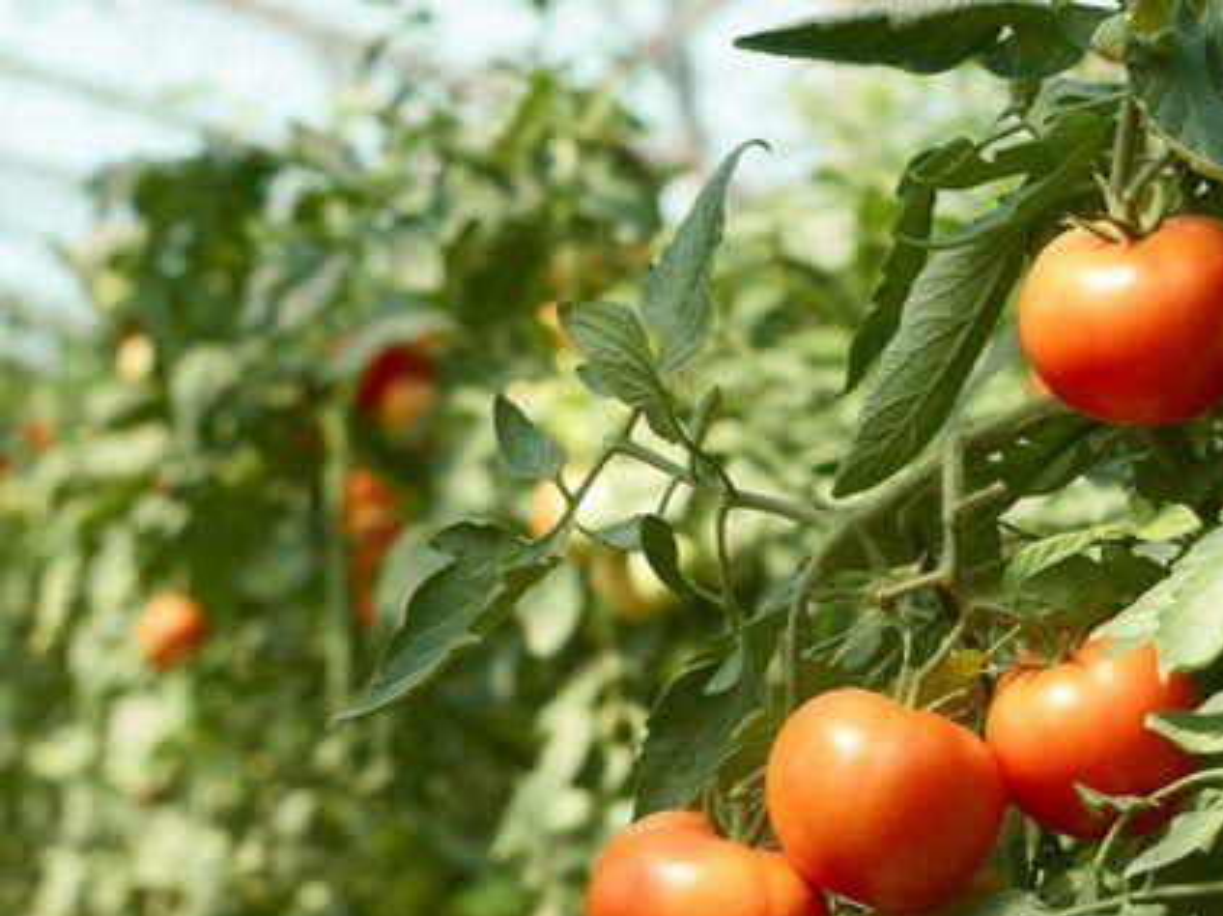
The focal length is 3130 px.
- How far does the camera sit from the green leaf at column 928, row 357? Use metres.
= 0.980
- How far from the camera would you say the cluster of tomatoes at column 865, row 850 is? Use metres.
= 0.921
